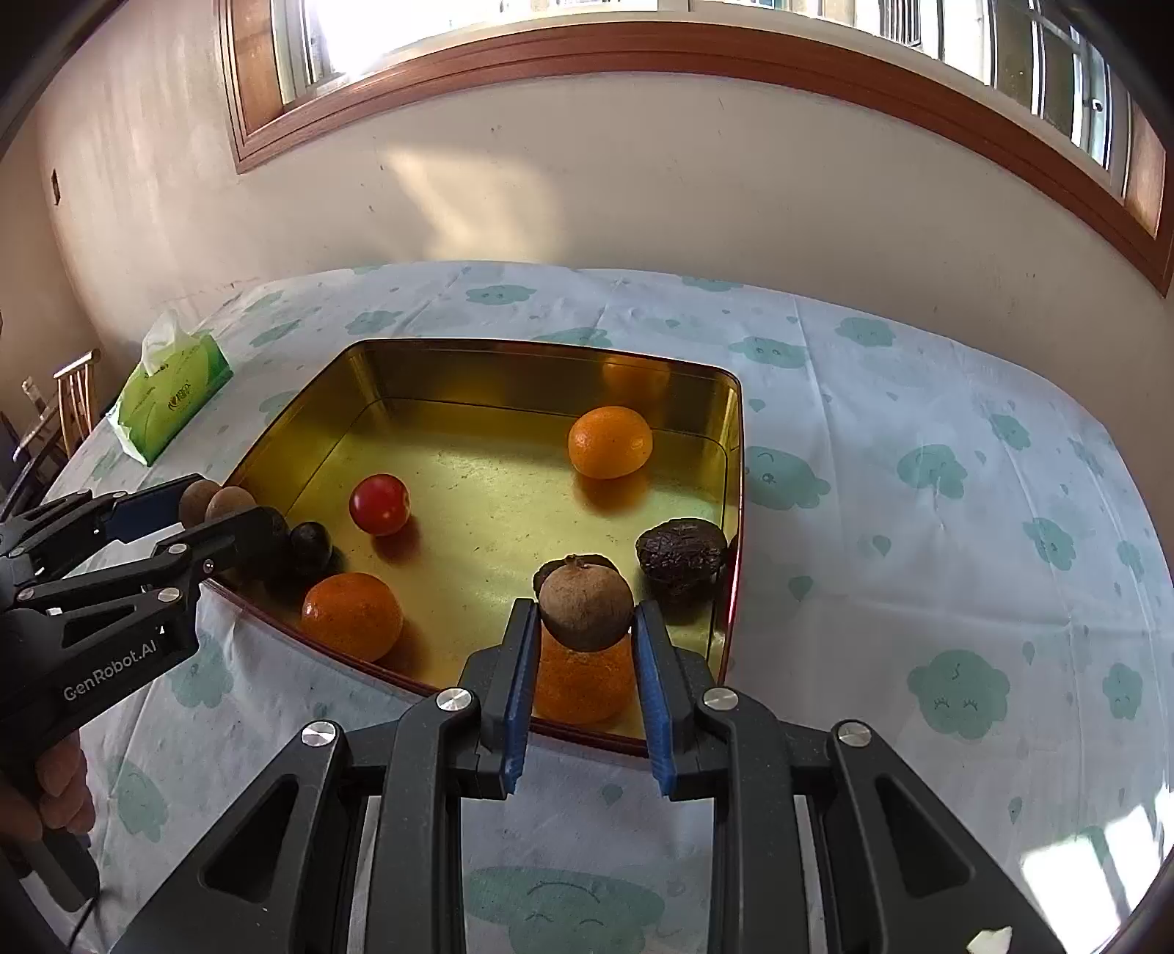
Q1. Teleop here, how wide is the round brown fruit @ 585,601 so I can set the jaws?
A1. 24 millimeters.

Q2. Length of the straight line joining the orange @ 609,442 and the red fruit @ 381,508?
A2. 112 millimeters.

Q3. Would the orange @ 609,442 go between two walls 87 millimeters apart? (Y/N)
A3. Y.

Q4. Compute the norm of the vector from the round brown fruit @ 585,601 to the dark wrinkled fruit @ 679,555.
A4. 70 millimeters.

